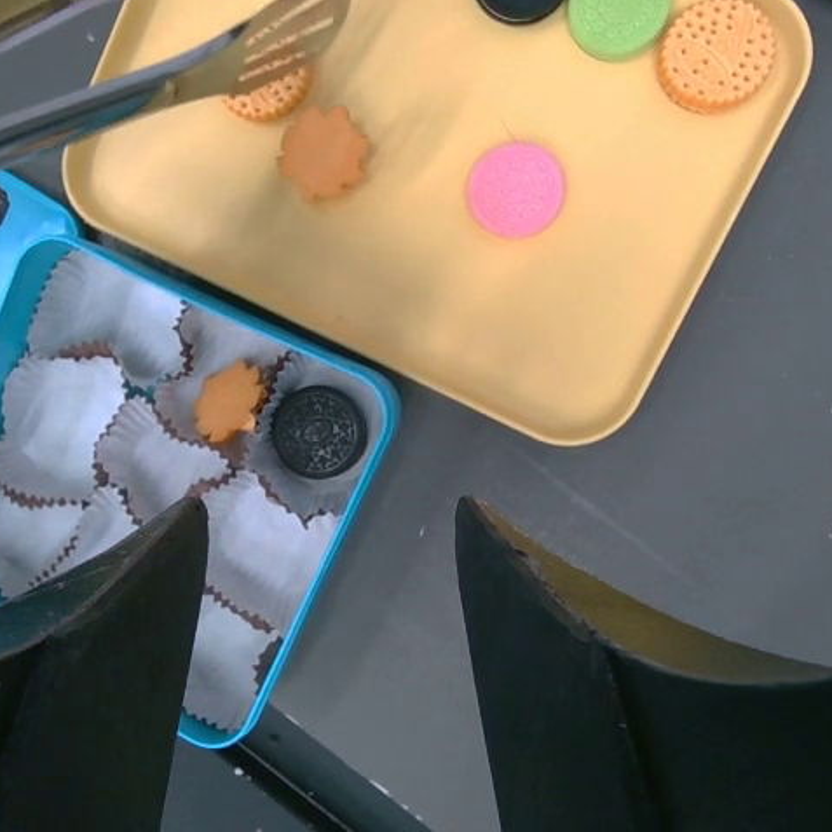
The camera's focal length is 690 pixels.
Input: Which direction on screen, down or up, brings the orange leaf cookie at (325, 147) to the black cookie at (318, 431)?
Output: down
Input: Is it true that advancing the gripper 3 inches would make its fingertips overshoot the black cookie at (318, 431)? Reply YES or NO.
Output: NO
